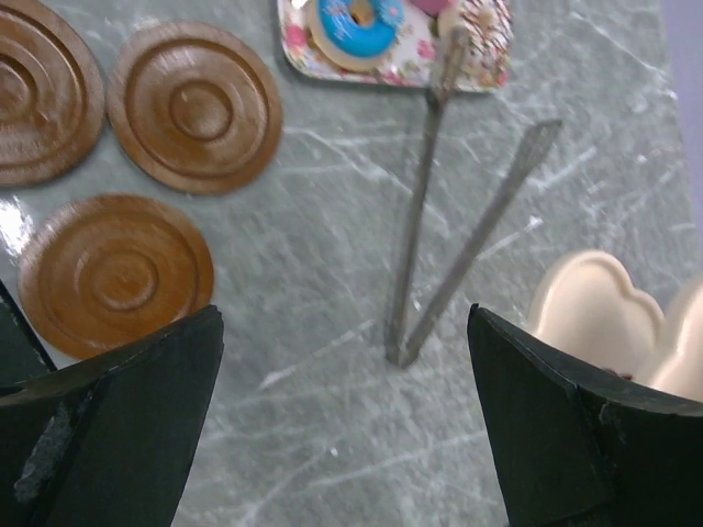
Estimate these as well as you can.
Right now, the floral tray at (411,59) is 28.5 cm from the gripper tips.
